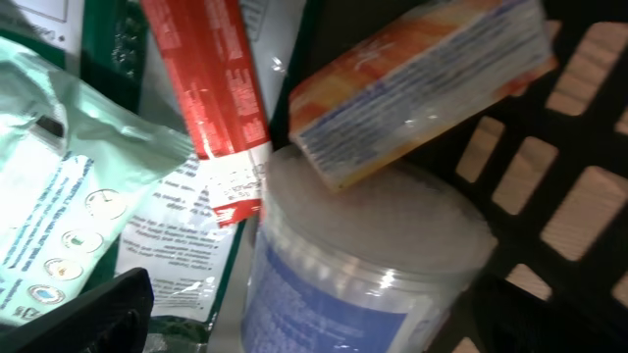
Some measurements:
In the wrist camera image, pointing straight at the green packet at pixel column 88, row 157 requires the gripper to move up.
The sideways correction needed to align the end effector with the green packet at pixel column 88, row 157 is 78 mm left.
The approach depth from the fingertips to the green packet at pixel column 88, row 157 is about 30 mm.
